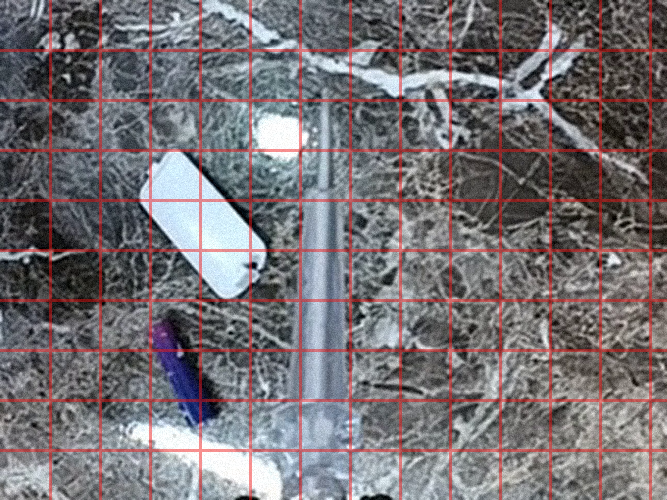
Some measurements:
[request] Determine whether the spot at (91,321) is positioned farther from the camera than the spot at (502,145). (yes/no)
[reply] Yes.
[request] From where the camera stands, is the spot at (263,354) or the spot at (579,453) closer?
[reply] The spot at (579,453).
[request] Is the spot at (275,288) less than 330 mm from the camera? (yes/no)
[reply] Yes.
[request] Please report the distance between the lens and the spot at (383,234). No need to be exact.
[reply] Around 237 mm.
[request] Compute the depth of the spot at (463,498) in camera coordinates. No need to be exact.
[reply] Around 227 mm.
